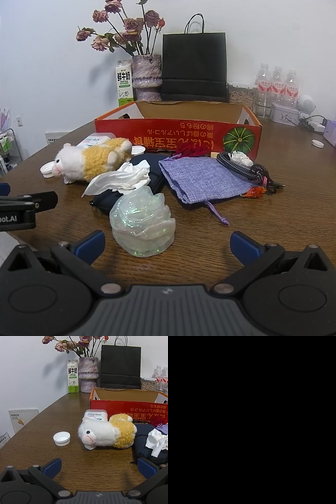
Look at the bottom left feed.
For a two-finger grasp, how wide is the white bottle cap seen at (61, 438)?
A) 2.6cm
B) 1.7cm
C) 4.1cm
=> C)
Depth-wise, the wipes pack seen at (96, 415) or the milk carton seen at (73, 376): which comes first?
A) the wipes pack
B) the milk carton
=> A)
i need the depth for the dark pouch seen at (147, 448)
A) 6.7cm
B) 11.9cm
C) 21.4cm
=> C)
